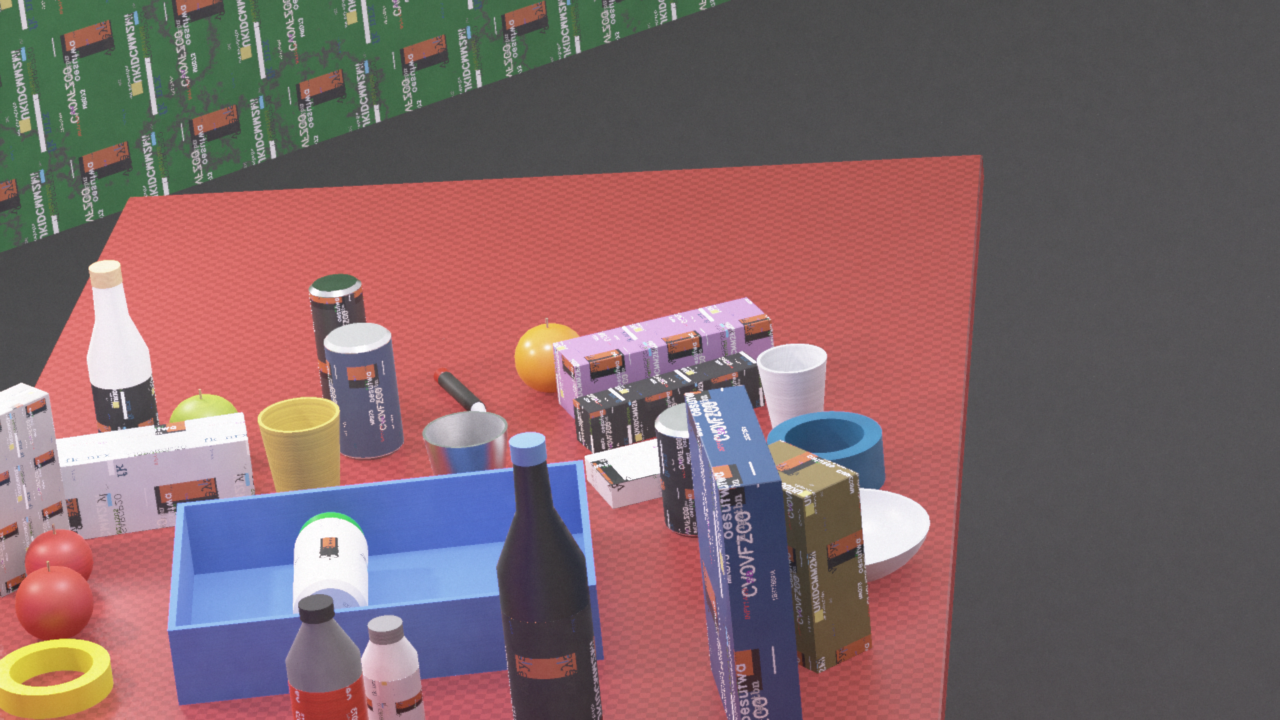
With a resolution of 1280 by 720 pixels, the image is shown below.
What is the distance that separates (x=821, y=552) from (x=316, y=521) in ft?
1.711

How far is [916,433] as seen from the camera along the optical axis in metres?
4.565

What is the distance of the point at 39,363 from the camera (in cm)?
670.7

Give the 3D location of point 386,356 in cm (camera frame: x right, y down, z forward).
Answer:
(-24.7, -0.3, 459.1)

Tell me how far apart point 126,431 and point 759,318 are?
63.9cm

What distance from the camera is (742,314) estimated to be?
15.419 ft

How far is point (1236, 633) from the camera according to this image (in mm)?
5636

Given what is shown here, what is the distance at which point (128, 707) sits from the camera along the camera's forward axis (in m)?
4.196

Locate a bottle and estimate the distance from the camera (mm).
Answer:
(118, 358), 4543 mm

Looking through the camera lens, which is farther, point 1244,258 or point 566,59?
point 566,59

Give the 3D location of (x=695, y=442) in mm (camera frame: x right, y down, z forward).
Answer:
(47, 70, 4013)

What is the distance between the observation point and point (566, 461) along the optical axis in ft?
15.027

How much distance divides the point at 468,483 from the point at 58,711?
458 millimetres

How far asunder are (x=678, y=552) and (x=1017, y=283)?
2341 millimetres

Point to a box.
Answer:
[743,558]

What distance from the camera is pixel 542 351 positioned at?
469.2cm

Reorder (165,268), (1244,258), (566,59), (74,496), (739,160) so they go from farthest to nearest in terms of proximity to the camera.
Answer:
(566,59), (739,160), (1244,258), (165,268), (74,496)

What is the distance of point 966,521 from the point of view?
5976 millimetres

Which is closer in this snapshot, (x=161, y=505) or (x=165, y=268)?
(x=161, y=505)
